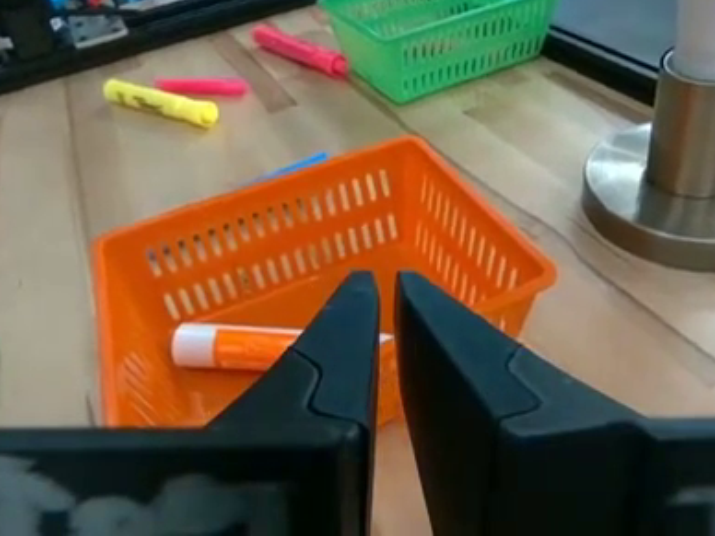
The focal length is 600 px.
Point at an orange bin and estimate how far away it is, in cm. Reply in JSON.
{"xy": [303, 249], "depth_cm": 28.5}
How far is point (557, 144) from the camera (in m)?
0.363
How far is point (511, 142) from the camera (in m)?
0.373
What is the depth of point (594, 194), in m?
0.295
